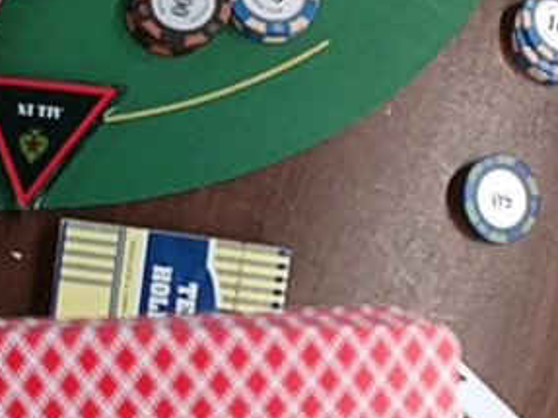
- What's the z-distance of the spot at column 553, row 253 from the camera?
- 30.4cm
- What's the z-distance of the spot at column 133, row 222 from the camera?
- 26.6cm
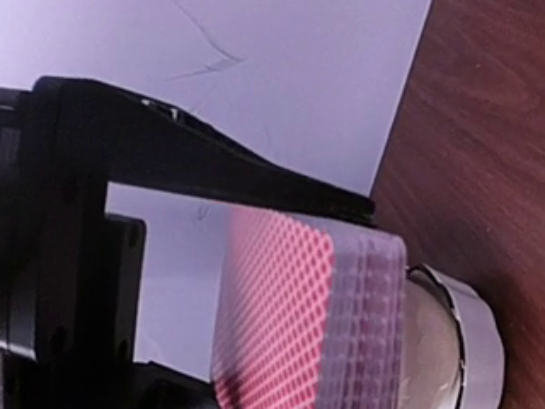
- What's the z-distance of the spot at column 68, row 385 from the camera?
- 15.9cm
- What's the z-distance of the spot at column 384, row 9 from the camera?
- 51.6cm
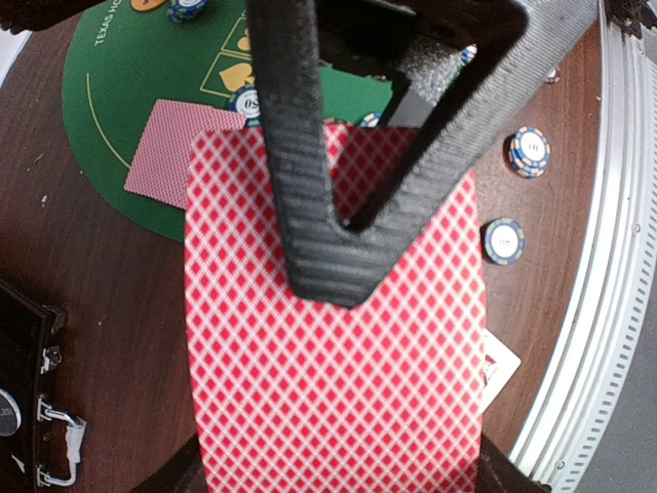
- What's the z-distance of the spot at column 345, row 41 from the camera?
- 8.1cm
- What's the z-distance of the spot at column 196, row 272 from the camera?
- 6.5cm
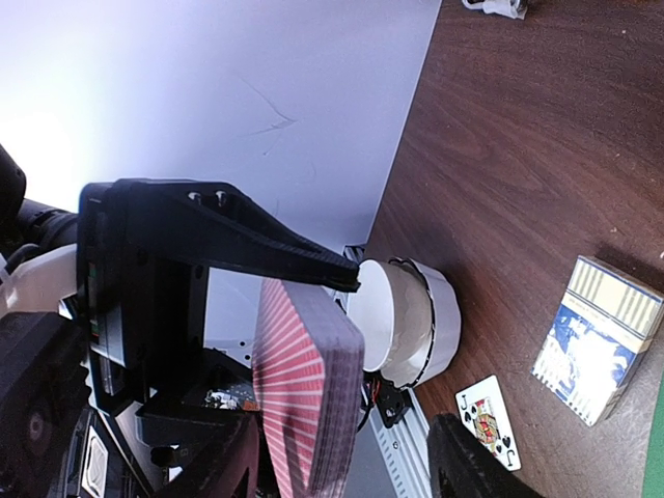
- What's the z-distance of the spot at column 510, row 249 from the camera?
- 27.1cm
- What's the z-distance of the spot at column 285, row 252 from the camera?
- 11.1cm
